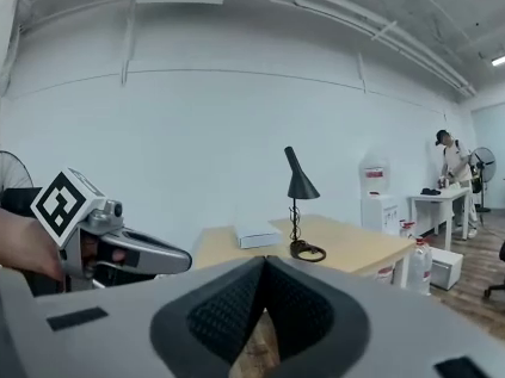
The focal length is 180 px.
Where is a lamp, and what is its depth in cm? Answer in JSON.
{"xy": [301, 187], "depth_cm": 74.9}
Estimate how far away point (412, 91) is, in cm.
241.5
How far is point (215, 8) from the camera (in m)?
1.538
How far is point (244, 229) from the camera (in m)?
1.067
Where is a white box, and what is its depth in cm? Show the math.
Pixel: (251, 234)
Edges: (236, 237), (281, 232)
Size in pixels = √((281 − 236)² + (237 − 232)²) = 45 px
Physical size ≈ 24.7 cm
Distance from the camera = focal length × physical size / size in pixels = 180 × 24.7 / 45 = 98.8 cm
